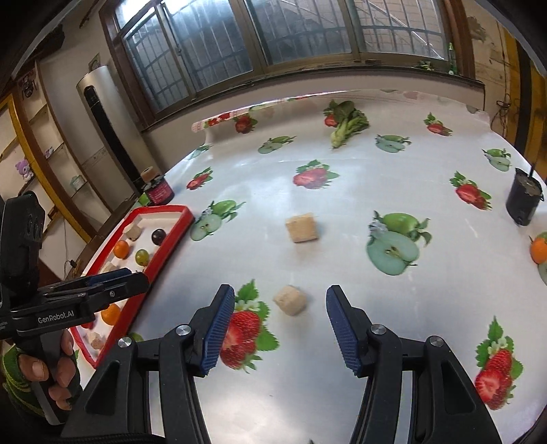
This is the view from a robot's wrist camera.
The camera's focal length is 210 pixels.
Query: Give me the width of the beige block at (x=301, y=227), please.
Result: 3.1 cm
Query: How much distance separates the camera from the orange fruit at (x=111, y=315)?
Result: 21.2 cm
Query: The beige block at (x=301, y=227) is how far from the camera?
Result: 22.7 cm
